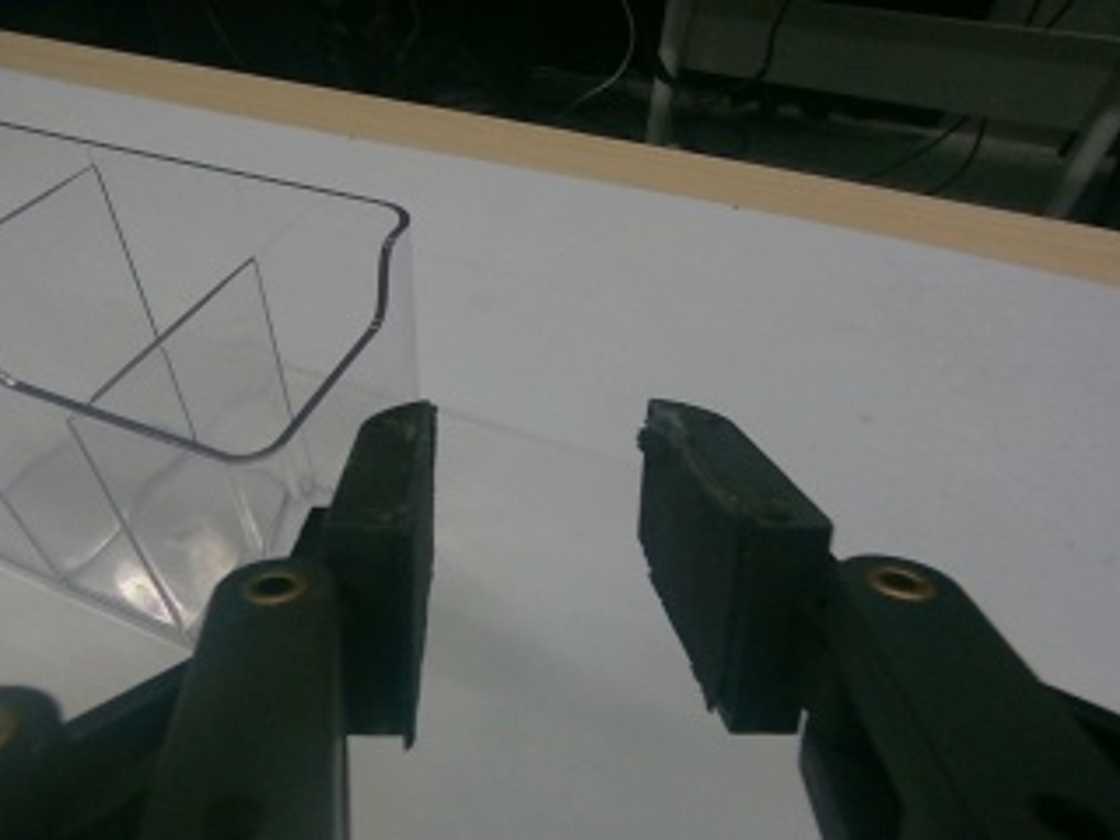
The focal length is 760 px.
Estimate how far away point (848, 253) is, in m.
0.318
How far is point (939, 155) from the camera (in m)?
1.696
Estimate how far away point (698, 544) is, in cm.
8.3
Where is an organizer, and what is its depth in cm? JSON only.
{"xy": [103, 323], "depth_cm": 19.7}
